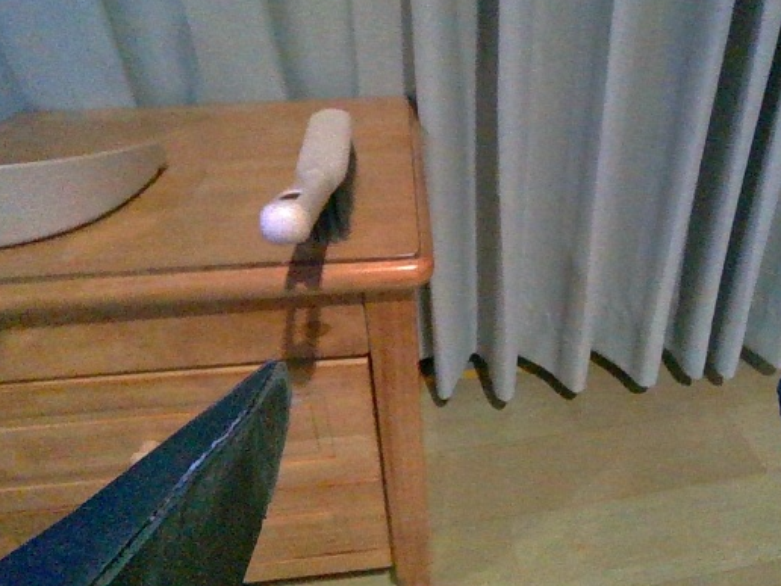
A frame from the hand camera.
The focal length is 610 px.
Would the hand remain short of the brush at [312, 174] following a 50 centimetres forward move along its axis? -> no
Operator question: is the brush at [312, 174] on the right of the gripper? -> no
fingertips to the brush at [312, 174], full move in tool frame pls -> 12.0 centimetres to the left; 8.6 centimetres down; 29.0 centimetres forward
